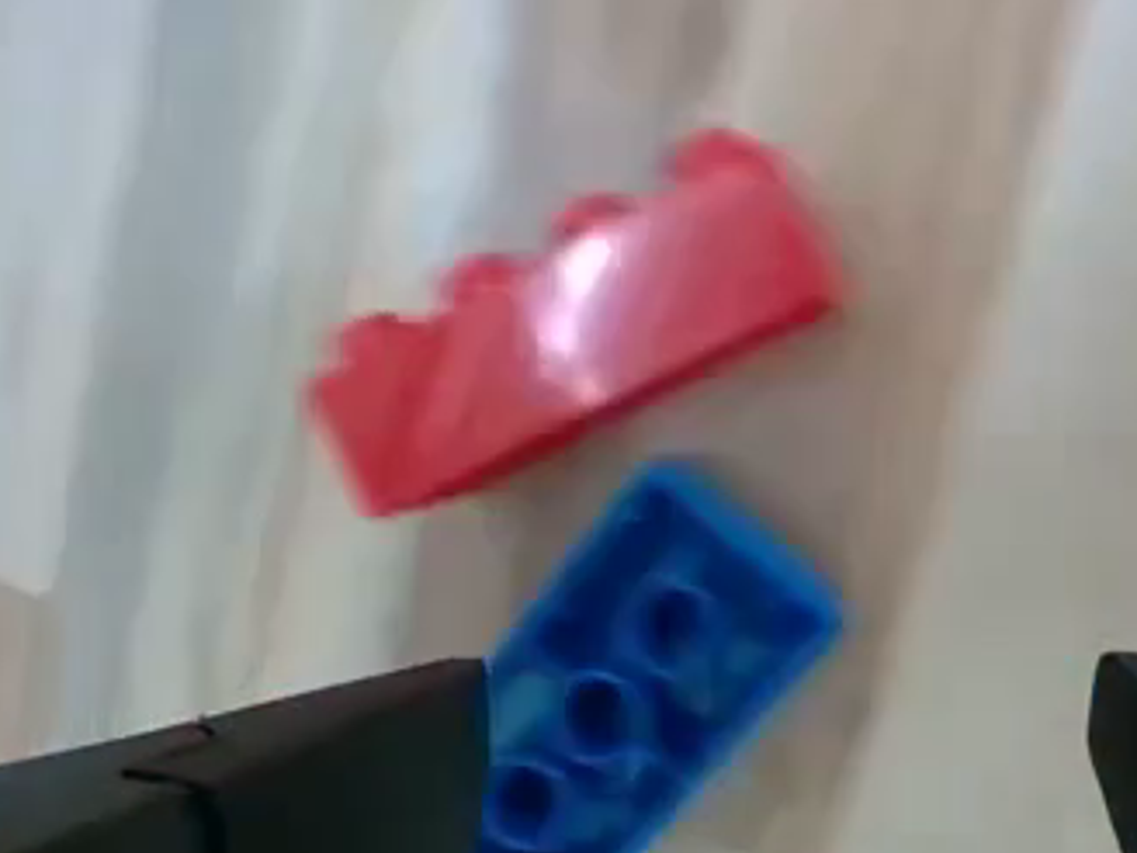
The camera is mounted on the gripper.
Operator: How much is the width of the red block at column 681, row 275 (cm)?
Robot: The red block at column 681, row 275 is roughly 2.2cm across.
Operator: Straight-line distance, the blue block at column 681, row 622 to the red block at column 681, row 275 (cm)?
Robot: The direct distance between the blue block at column 681, row 622 and the red block at column 681, row 275 works out to 4.6cm.
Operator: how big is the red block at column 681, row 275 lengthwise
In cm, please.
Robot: The true length of the red block at column 681, row 275, not its pixel size, is 6.8cm.
